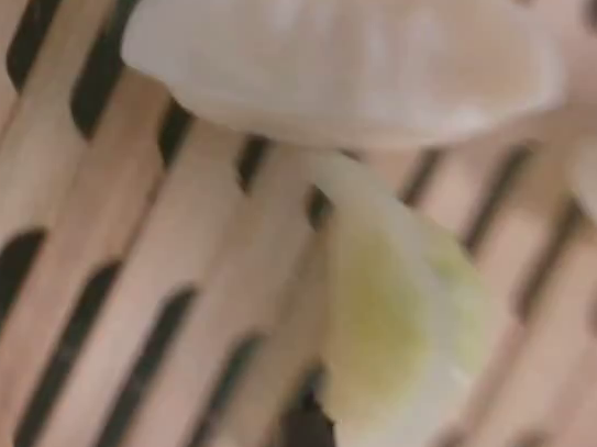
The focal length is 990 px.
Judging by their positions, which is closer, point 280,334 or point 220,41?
point 220,41

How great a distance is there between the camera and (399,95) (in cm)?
14.5

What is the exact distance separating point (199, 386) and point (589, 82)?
0.273ft

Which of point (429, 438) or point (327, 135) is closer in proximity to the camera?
point (327, 135)

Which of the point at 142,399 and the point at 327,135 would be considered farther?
the point at 142,399

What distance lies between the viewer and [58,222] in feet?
0.536

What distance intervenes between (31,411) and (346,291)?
58 millimetres

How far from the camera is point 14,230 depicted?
0.162 m

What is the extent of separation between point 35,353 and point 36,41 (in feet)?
0.172

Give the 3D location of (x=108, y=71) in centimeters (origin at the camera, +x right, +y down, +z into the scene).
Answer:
(-3.1, -2.5, 16.0)

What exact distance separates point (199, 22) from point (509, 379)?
0.276 ft

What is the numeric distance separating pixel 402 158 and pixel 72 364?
0.217ft

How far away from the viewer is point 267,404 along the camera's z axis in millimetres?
174

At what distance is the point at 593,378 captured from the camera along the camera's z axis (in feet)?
0.599

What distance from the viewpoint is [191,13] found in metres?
0.144

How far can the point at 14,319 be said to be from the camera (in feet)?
0.539

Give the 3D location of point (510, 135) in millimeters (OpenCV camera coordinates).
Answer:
(35, -15, 174)

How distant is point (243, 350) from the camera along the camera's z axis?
0.564 ft

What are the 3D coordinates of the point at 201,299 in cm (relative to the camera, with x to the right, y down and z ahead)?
(-1.6, 1.3, 16.9)

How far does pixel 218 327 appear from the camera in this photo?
0.170m
